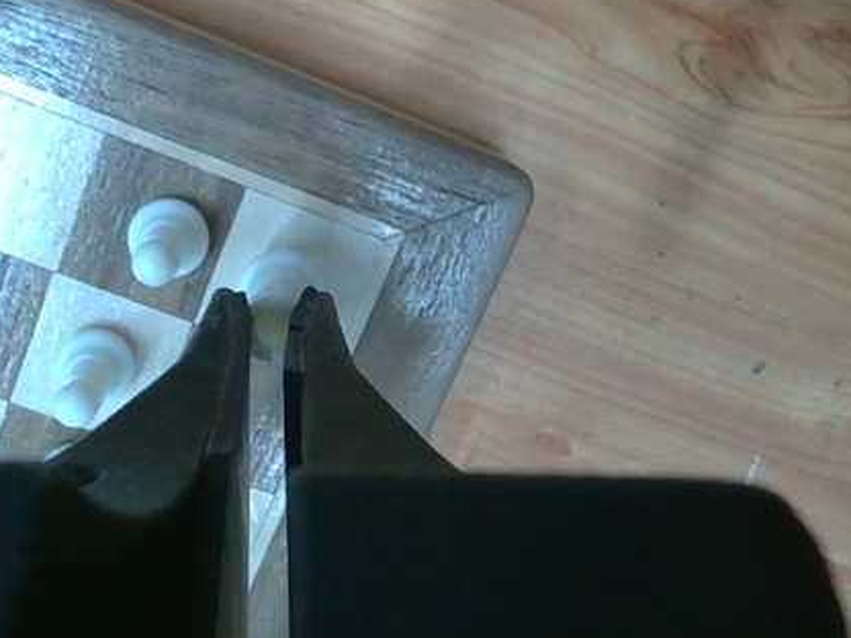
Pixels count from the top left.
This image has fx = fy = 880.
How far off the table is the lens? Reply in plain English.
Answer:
The camera is 19.7 centimetres above the table.
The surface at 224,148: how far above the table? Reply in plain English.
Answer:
Relative to the table, the height of the surface at 224,148 is 2.5 centimetres.
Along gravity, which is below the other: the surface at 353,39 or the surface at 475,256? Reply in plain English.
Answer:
Of the surface at 353,39 and the surface at 475,256, the surface at 353,39 is lower.
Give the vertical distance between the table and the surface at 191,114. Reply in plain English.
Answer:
Relative to the table, the height of the surface at 191,114 is 2.6 centimetres.
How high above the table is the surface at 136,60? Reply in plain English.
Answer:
The surface at 136,60 is 2.6 centimetres above the table.
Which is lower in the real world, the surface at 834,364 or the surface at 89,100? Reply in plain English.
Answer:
Of the surface at 834,364 and the surface at 89,100, the surface at 834,364 is lower.
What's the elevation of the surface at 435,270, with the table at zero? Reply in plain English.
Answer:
Measured up from the table, the surface at 435,270 is at 2.5 centimetres.
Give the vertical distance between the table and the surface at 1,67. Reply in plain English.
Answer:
Measured up from the table, the surface at 1,67 is at 2.6 centimetres.
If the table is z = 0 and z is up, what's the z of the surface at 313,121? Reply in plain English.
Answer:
Relative to the table, the height of the surface at 313,121 is 2.6 centimetres.
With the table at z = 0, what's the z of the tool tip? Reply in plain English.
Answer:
The fingertips are 5.5 centimetres off the table.
